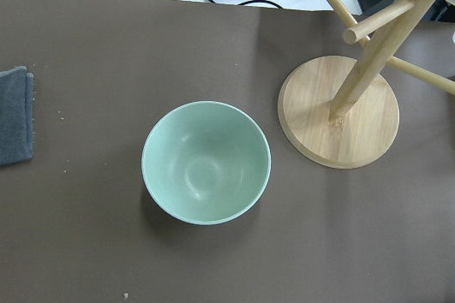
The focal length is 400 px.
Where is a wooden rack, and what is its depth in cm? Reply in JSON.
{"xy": [340, 109], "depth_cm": 46.4}
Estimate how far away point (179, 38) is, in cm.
53.1
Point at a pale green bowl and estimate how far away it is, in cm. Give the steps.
Pixel: (206, 163)
Opposite edges: (141, 163), (270, 163)
Size in the image = 270 - 141 = 129 px
Physical size ~ 13.3 cm
Distance from the camera = focal length * physical size / size in the image = 400 * 13.3 / 129 = 41.2 cm
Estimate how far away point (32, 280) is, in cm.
41.6
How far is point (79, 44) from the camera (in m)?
0.522
